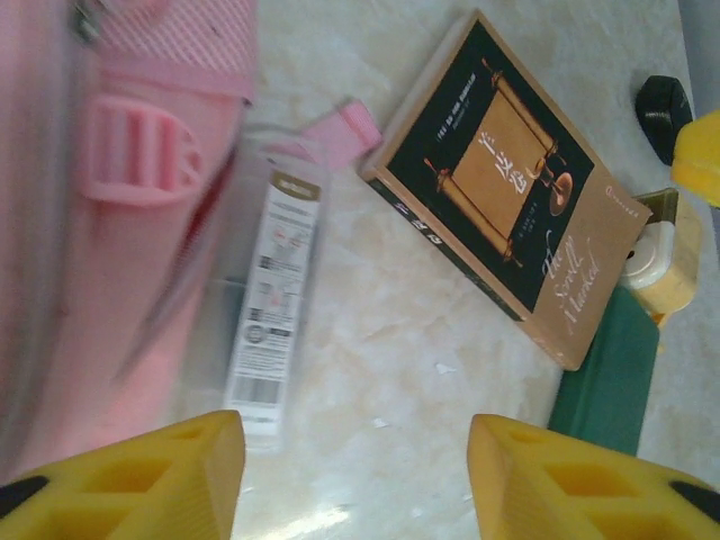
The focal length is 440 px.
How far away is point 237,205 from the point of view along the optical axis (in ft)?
0.605

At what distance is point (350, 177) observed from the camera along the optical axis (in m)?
0.237

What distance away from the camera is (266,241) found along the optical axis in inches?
7.33

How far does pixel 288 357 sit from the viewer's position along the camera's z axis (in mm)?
187

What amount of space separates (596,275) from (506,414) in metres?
0.125

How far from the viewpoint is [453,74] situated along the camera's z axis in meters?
0.263

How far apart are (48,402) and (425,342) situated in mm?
183

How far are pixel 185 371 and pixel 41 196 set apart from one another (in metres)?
0.090

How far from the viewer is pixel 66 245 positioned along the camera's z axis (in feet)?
0.403

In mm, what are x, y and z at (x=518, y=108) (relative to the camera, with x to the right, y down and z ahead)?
(110, -110, 292)

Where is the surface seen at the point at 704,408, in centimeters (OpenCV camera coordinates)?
(35.2, 13.5, 43.7)

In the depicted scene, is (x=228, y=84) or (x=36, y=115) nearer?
(x=36, y=115)

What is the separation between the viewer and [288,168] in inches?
7.81

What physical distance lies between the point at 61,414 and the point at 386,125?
8.22 inches

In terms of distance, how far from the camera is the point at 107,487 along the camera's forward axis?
0.227 feet

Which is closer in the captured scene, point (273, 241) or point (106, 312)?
point (106, 312)

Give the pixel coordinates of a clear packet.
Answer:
(276,297)

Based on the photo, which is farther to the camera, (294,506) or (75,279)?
(294,506)
